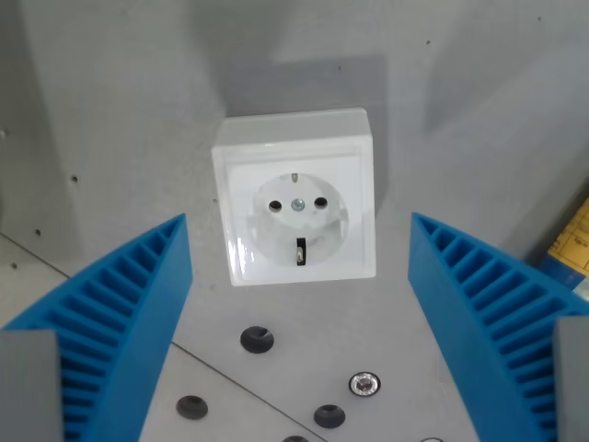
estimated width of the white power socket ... 60 millimetres
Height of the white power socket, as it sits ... 50 millimetres
